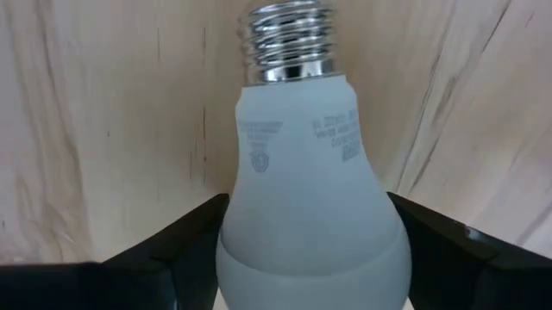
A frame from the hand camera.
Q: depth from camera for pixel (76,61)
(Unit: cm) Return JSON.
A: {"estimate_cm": 8.3}
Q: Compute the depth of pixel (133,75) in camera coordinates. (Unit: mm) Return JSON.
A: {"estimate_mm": 87}
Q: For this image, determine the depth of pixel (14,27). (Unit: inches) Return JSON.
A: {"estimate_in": 3.0}
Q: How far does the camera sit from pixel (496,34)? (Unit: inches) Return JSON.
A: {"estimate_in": 3.7}
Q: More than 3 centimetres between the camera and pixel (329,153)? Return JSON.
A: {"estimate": true}
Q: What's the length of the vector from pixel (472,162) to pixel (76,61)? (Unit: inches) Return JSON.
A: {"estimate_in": 5.9}
